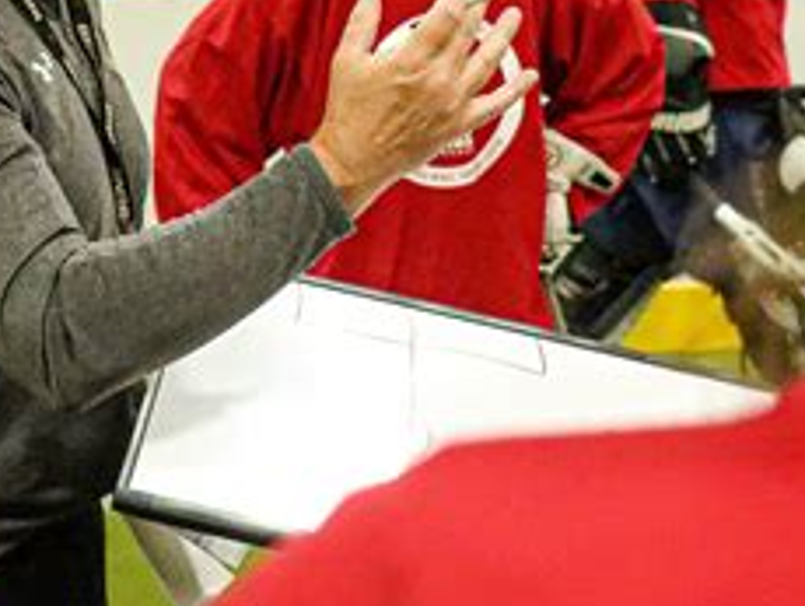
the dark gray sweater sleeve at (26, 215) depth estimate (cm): 283
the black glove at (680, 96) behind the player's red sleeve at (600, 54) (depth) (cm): 66
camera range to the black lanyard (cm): 306
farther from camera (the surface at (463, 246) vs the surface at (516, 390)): surface at (463, 246)
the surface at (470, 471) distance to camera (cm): 193
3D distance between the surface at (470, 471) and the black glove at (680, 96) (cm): 297
